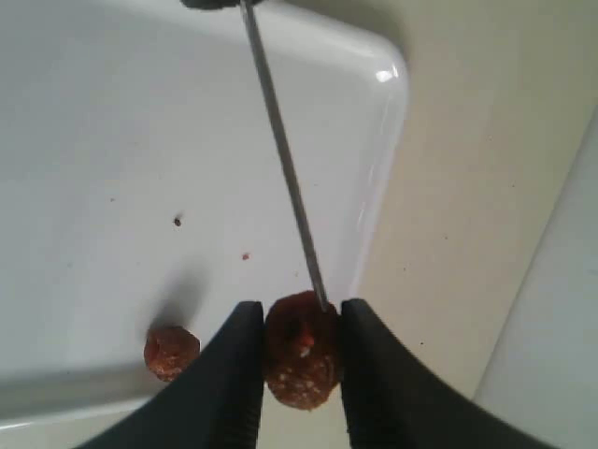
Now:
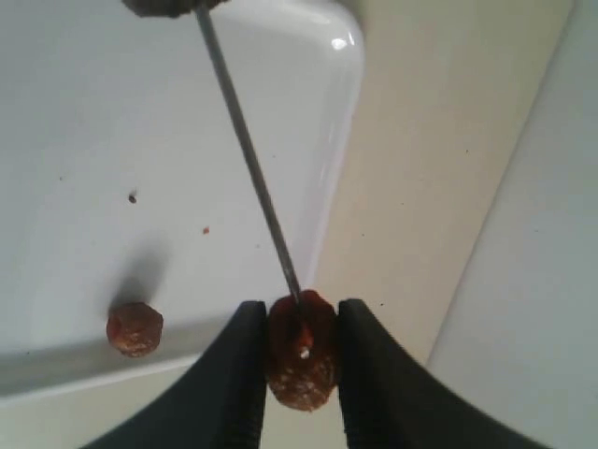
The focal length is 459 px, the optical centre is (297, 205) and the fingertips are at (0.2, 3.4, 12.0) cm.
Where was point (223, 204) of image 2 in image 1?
[265, 229]
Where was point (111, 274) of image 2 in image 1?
[152, 297]
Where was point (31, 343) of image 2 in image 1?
[70, 364]
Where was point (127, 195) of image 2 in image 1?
[172, 219]
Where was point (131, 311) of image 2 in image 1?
[169, 334]
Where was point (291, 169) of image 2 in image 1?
[333, 198]
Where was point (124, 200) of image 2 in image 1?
[169, 223]
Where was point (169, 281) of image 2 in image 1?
[208, 305]
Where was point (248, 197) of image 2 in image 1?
[288, 222]
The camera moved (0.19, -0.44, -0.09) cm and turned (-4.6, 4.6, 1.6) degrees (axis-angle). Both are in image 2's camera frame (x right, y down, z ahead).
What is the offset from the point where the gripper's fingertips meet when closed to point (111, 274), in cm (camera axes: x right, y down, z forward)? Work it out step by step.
Same point in image 1: (152, 297)
Lens distortion: small
Corrected for the turn = (152, 297) rotated by (4.6, -4.6, -1.6) degrees = (115, 266)
Shift in y = 266 - 274 = -8 px, too small to triangulate
Depth by eye ~ 21.4 cm
Right of the camera = (x - centre x) * depth / focal length = (111 - 297) * 21.4 / 459 = -8.7 cm
Down from the camera = (y - centre y) * depth / focal length = (274 - 205) * 21.4 / 459 = 3.2 cm
From the fingertips = (right, down, depth) - fingertips = (-8.7, 3.2, 21.4) - (0.2, 3.4, 12.0) = (-8.9, -0.2, 9.4) cm
Between the fingers? no
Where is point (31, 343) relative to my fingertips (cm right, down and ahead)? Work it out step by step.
Same point in image 1: (70, 364)
Lens distortion: small
Corrected for the turn = (70, 364) rotated by (4.6, -4.6, -1.6) degrees = (33, 337)
Shift in y = 337 - 343 = -6 px, too small to triangulate
Depth by eye ~ 20.5 cm
Right of the camera ~ -11.7 cm
Down from the camera ~ 6.1 cm
From the fingertips = (right, down, depth) - fingertips = (-11.7, 6.1, 20.5) - (0.2, 3.4, 12.0) = (-11.9, 2.7, 8.5) cm
Between the fingers? no
